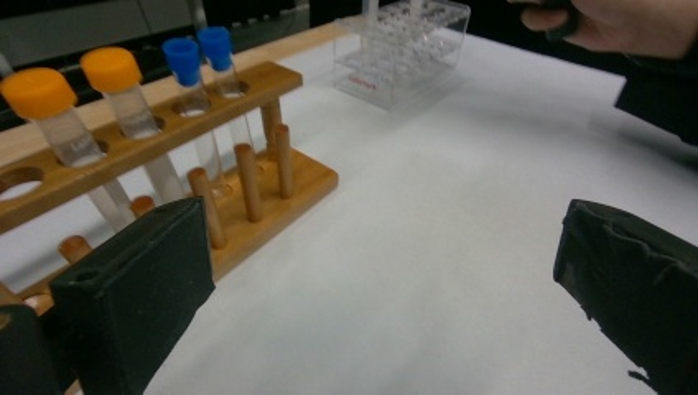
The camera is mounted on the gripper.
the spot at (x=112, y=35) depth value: 57.2 inches.
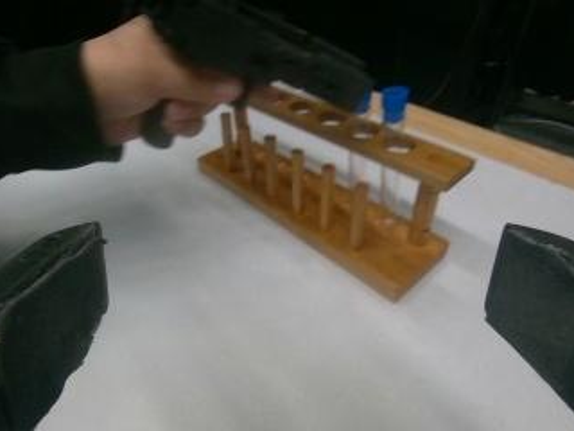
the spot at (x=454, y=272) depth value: 11.7 inches.
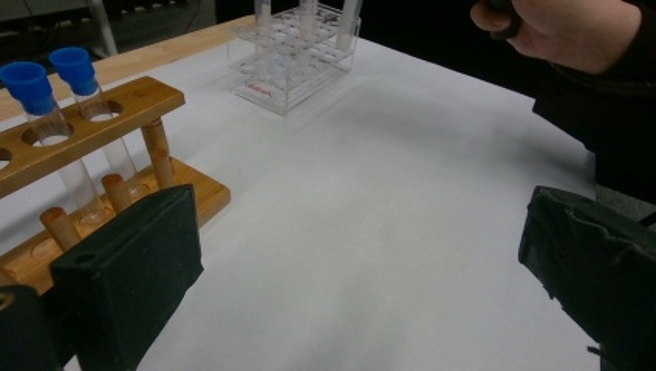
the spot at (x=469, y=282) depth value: 9.7 inches.
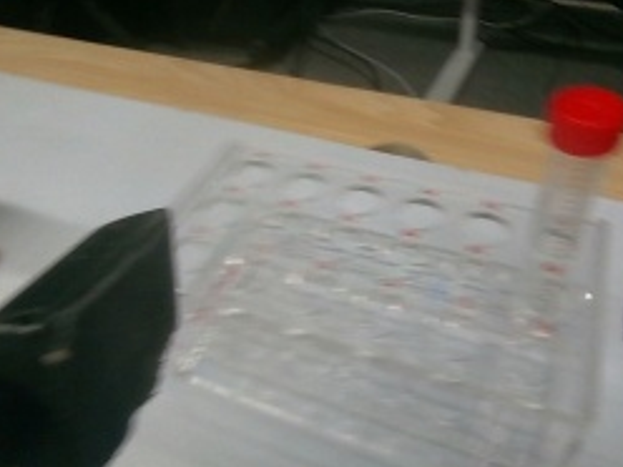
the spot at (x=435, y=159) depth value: 14.4 inches.
